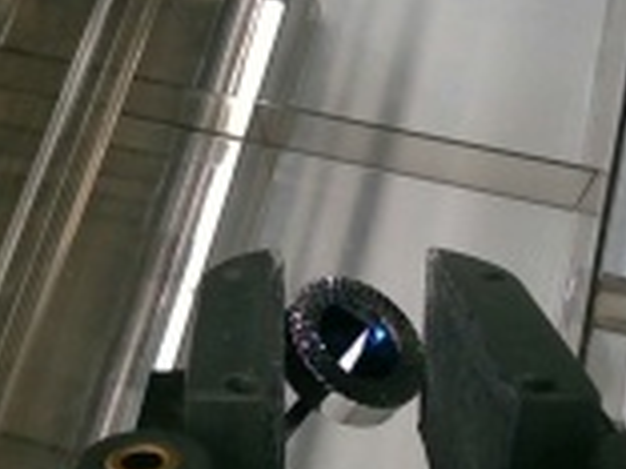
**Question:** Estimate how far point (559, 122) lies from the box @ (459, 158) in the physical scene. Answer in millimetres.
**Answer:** 30 millimetres

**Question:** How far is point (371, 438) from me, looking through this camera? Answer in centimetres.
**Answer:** 22.7 centimetres

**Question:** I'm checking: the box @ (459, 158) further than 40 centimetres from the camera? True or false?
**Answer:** false

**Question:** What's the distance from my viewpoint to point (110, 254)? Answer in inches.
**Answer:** 9.3 inches

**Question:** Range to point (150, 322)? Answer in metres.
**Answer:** 0.232 metres

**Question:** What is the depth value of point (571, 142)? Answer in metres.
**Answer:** 0.249 metres

